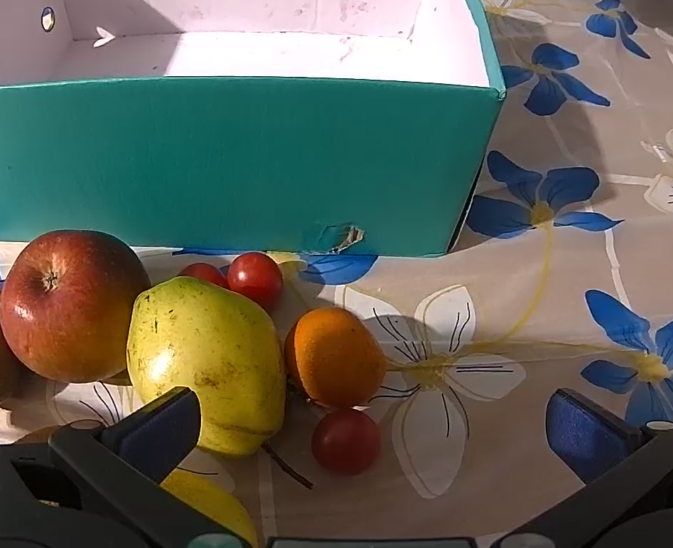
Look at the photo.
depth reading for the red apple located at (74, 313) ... 18.5 centimeters
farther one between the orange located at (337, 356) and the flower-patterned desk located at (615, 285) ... the flower-patterned desk
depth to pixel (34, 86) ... 17.1 centimeters
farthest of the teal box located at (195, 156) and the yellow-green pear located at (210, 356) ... the teal box
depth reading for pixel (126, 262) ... 20.7 centimeters
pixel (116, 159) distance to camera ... 20.7 centimeters
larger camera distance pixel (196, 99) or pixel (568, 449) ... pixel (196, 99)
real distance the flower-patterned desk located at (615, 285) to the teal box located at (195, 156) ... 22.6 centimeters
